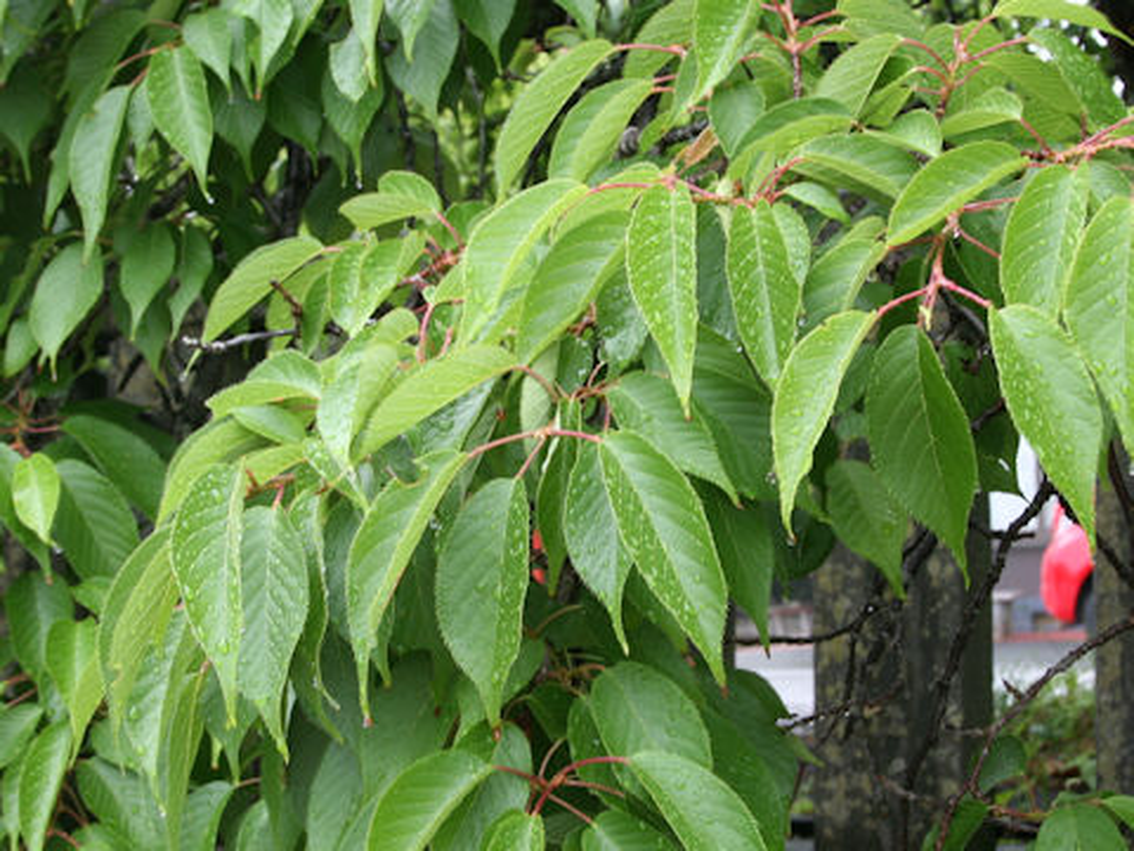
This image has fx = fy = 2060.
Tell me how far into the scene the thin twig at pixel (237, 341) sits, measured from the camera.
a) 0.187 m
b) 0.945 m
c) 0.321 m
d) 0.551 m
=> b) 0.945 m
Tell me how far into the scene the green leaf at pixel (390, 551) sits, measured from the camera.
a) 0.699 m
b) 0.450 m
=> a) 0.699 m
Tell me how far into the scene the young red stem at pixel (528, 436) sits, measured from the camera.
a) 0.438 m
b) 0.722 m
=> b) 0.722 m
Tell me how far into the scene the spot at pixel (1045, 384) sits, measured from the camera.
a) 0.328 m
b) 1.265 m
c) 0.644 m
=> c) 0.644 m
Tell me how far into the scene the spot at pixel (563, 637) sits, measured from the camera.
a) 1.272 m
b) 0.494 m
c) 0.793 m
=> c) 0.793 m
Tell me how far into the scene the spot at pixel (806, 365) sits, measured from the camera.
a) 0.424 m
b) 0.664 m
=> b) 0.664 m
